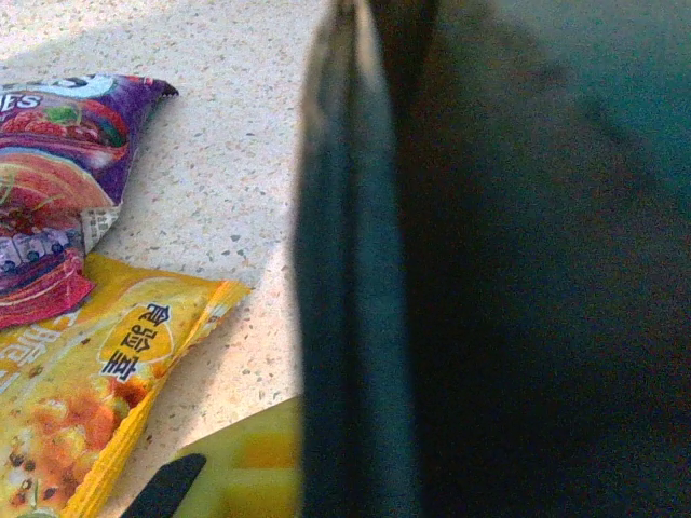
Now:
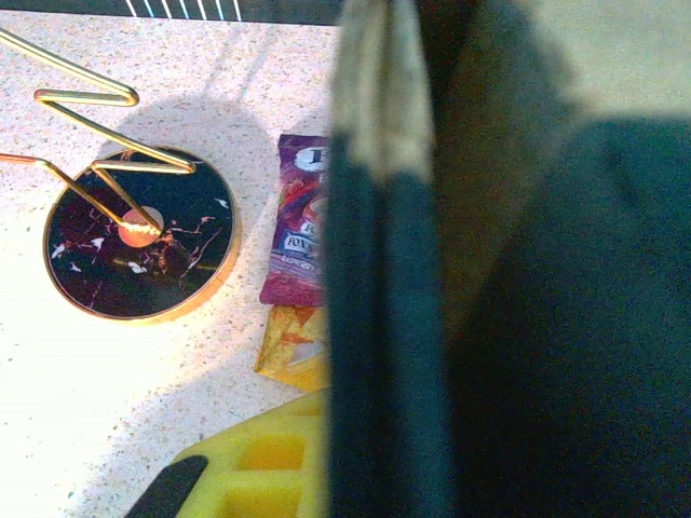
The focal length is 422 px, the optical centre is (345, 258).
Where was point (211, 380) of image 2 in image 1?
out of view
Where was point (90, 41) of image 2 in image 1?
out of view
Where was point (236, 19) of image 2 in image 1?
out of view
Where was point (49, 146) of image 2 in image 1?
out of view
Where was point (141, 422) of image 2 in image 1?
out of view
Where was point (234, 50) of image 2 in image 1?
out of view
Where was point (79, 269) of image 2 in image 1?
out of view
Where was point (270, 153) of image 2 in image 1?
out of view
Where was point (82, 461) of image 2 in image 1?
out of view
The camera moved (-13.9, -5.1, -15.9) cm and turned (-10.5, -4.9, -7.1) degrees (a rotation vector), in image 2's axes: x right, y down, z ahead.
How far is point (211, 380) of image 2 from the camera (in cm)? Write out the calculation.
Same point in image 1: out of view, so can't triangulate
Depth: about 32.1 cm
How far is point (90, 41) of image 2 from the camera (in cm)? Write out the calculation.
Same point in image 1: out of view, so can't triangulate
Depth: about 42.8 cm
